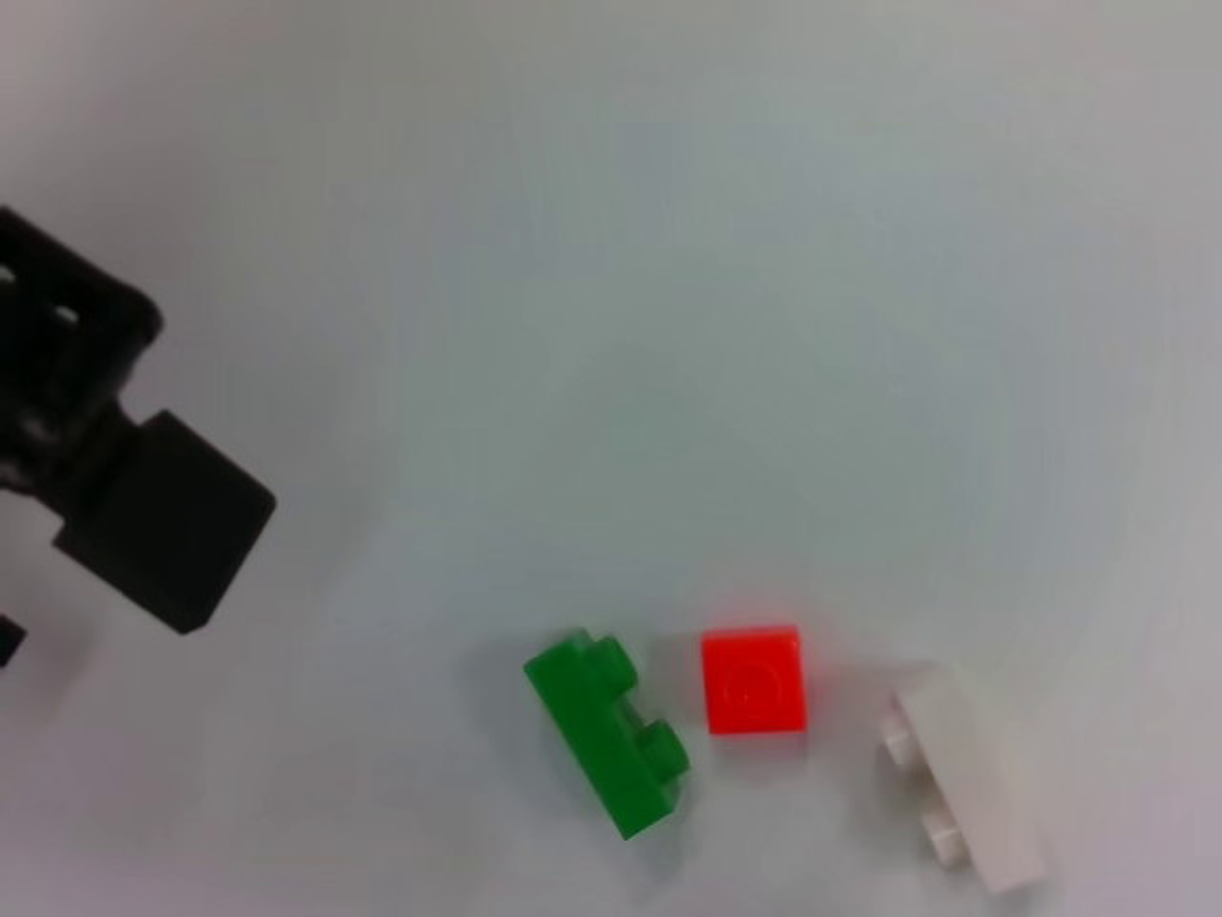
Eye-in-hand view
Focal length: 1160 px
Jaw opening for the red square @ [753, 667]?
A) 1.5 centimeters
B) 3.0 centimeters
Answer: A
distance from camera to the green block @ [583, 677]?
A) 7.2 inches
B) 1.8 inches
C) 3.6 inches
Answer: A
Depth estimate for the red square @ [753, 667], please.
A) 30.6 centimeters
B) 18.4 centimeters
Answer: B
